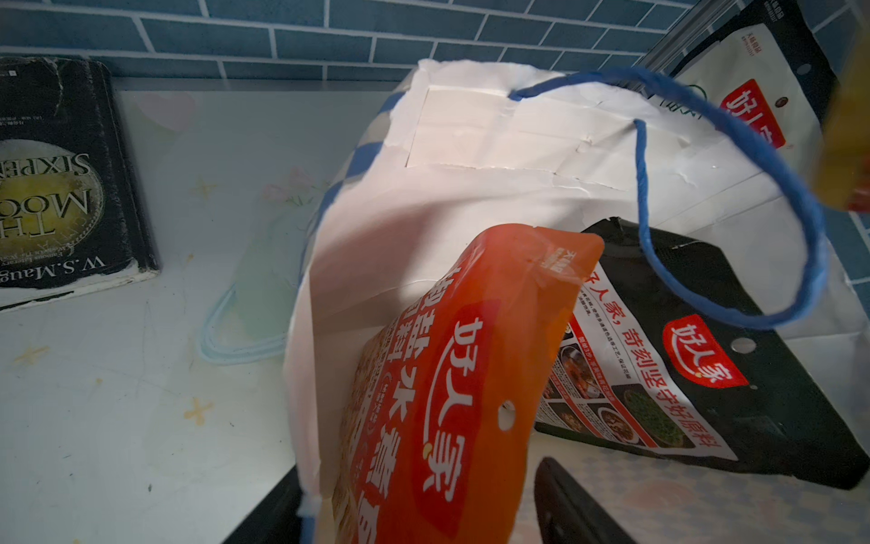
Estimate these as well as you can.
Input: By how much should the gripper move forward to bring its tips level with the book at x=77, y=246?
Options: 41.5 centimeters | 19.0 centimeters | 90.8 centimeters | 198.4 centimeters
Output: 19.0 centimeters
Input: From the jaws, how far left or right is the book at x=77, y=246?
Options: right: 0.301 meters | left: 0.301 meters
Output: left: 0.301 meters
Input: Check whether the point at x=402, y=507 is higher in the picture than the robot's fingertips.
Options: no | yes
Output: no
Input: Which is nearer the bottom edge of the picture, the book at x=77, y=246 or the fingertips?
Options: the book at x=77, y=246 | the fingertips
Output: the fingertips
